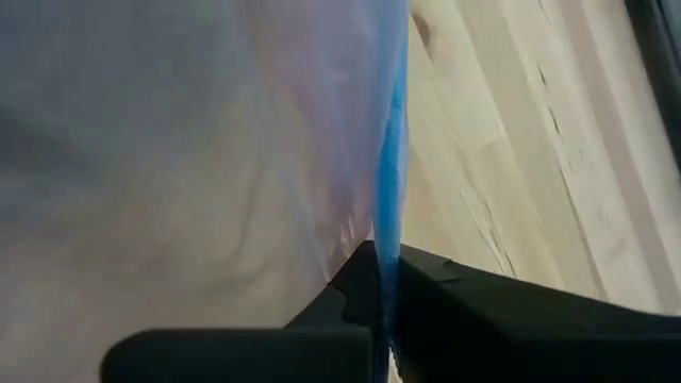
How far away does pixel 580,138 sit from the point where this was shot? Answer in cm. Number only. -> 32.5
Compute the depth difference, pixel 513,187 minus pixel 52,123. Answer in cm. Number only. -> 8.8
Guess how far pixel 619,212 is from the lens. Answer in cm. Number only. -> 33.7
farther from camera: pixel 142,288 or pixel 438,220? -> pixel 438,220
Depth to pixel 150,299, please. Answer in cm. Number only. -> 23.5
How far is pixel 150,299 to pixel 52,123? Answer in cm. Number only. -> 13.0
